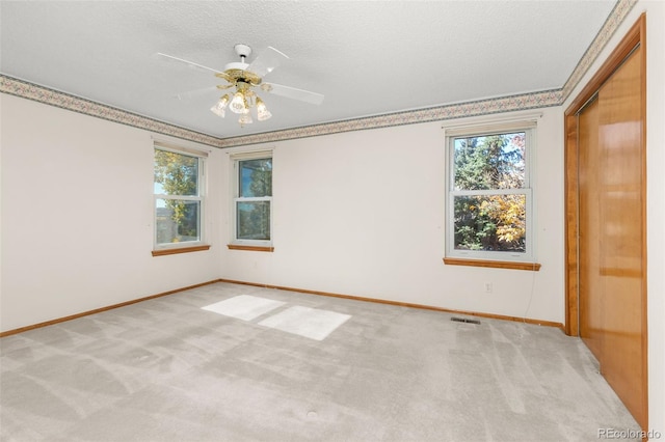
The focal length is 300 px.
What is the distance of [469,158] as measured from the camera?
3574 millimetres

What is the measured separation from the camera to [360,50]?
2.35 meters

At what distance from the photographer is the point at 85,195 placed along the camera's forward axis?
3.46 m

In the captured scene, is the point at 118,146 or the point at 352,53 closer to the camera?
the point at 352,53

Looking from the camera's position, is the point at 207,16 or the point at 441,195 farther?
the point at 441,195

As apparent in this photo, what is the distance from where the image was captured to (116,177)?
12.3 ft

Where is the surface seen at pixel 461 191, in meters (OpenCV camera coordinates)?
(1.53, -0.35, 3.58)

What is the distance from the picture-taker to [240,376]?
2.19 m

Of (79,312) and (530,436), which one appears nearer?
(530,436)

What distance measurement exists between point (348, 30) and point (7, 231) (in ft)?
11.9

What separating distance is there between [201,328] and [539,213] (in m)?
3.74

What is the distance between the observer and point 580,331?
2.85m

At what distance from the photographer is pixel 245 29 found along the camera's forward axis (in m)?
2.08

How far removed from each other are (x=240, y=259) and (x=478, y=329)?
366 centimetres

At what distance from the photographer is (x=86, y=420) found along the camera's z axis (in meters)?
1.72

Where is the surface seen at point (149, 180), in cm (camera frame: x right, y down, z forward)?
(-250, -56, 412)

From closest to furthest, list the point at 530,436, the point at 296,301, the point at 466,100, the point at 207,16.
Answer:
the point at 530,436, the point at 207,16, the point at 466,100, the point at 296,301

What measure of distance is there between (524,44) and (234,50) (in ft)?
7.21

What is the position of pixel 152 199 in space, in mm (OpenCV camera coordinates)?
(-2483, -293, 4160)

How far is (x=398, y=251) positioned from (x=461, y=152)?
1.43 meters

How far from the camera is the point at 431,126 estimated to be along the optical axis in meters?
3.66

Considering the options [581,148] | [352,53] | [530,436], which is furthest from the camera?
[581,148]

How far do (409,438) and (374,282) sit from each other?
8.09 feet
